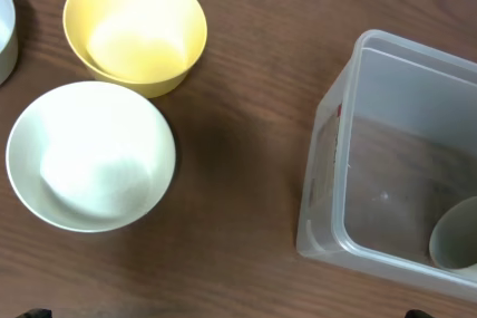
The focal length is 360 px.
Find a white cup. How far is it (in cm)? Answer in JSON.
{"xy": [90, 152], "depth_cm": 30.9}
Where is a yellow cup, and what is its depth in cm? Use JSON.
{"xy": [135, 38], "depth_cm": 35.1}
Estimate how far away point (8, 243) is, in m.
0.282
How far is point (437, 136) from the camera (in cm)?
38.9
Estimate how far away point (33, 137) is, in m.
0.277
